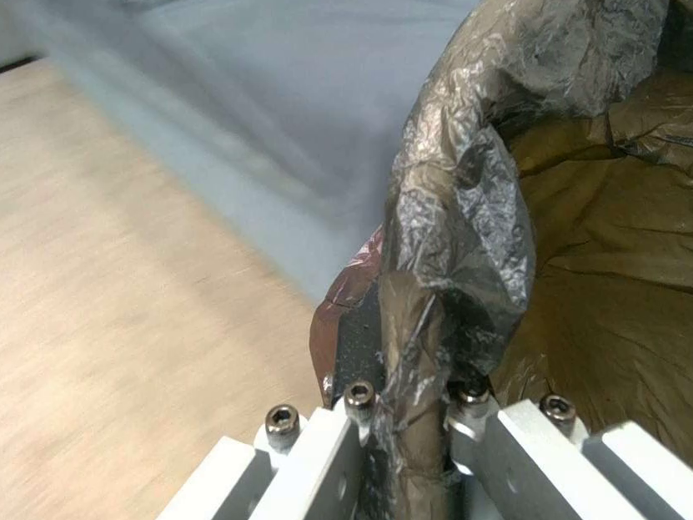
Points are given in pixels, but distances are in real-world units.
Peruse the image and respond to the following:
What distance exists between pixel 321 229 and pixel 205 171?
20.4 cm

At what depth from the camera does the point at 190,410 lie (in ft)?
1.751

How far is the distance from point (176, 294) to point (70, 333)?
0.485 feet

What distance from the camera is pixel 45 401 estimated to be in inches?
21.38

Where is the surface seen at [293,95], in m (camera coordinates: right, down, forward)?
(-0.058, -0.133, 0.449)

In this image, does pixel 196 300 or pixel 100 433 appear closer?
pixel 100 433

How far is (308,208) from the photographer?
471 mm

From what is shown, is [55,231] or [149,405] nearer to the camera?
[149,405]

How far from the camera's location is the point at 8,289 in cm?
66.4

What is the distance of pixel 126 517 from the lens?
1.492ft

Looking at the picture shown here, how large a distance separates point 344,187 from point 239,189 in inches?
6.66

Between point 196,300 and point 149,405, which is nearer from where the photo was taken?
point 149,405

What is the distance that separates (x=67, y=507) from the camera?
462mm

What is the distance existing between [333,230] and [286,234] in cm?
8.3

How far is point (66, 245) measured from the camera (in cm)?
72.5

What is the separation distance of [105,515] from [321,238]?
13.04 inches

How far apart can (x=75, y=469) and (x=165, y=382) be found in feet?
0.391

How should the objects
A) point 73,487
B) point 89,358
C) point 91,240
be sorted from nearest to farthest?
1. point 73,487
2. point 89,358
3. point 91,240

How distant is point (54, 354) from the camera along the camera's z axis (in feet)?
1.931

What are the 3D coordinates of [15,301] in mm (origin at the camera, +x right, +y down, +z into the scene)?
(-512, 48, 649)

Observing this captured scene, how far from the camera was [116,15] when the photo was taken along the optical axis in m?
0.574

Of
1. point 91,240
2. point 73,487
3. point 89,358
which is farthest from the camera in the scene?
point 91,240

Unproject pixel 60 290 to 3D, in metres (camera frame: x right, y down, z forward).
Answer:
(-0.451, 0.037, 0.659)
